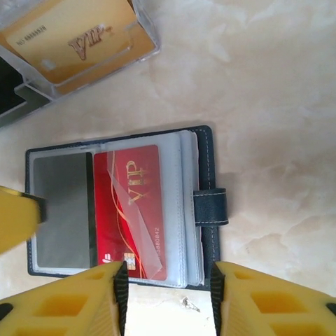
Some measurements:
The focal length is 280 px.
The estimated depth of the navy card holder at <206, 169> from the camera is 6.8 in.
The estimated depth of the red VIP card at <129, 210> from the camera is 7.2 in.
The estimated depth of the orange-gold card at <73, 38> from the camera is 7.5 in.
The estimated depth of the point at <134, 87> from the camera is 8.0 in.
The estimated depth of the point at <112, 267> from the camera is 3.3 in.
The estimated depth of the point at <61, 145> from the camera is 8.7 in.
